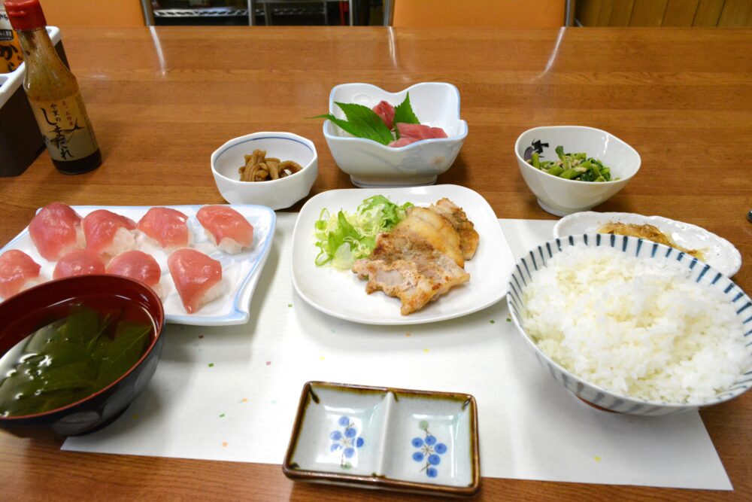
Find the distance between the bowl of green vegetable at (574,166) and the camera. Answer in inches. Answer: 22.4 inches
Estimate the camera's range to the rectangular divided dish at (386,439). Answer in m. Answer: 0.375 meters
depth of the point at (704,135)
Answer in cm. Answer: 67.4 centimeters
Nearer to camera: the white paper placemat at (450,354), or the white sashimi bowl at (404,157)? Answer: the white paper placemat
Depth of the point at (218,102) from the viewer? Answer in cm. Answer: 75.3 centimeters
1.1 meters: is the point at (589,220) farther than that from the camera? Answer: no
